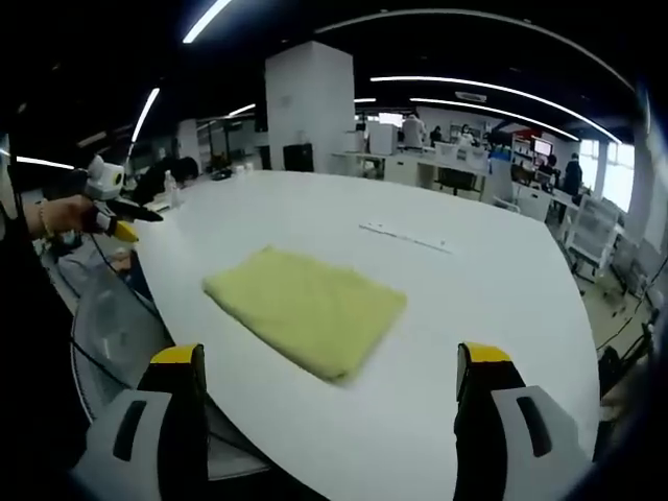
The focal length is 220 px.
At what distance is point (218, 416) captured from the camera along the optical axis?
0.656 ft

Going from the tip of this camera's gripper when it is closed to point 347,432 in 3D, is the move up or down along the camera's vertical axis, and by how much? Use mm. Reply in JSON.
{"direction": "down", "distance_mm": 154}

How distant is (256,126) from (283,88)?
0.960 metres

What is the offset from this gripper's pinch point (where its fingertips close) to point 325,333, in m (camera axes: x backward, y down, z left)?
(-0.202, 0.075, 0.020)

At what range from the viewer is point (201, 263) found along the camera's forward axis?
52.0 cm

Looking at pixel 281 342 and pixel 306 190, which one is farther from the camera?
pixel 306 190

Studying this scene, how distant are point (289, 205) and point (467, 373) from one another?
2.860 ft

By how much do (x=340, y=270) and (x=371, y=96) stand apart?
255.00 inches

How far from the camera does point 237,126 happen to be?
14.946ft

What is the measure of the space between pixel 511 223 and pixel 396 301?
71.8cm

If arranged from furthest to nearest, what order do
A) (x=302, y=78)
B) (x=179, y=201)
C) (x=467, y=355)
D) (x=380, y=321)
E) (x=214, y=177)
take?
(x=302, y=78), (x=214, y=177), (x=179, y=201), (x=380, y=321), (x=467, y=355)

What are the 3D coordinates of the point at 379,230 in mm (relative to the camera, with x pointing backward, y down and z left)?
(-641, -60, -144)

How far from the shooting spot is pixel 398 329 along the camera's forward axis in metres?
0.328

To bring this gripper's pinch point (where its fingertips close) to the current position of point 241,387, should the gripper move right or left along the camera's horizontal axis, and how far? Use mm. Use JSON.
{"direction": "left", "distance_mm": 132}

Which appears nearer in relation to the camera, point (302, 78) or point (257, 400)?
point (257, 400)

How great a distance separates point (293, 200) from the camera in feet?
3.051

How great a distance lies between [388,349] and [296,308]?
173mm

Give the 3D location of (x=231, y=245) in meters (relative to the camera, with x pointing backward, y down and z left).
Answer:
(-0.598, -0.014, 0.288)

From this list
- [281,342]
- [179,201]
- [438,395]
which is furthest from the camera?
[179,201]

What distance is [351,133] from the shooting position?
2.525 m

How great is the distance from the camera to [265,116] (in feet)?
10.299

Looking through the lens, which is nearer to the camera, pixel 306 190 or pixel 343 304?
pixel 343 304

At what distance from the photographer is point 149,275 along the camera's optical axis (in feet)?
1.552

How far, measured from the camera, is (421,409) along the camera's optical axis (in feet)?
0.672

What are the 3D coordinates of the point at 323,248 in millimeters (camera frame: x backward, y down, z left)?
(-561, -4, 19)

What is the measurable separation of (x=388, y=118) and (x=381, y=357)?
5477 mm

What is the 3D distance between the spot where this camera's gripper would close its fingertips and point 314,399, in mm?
171
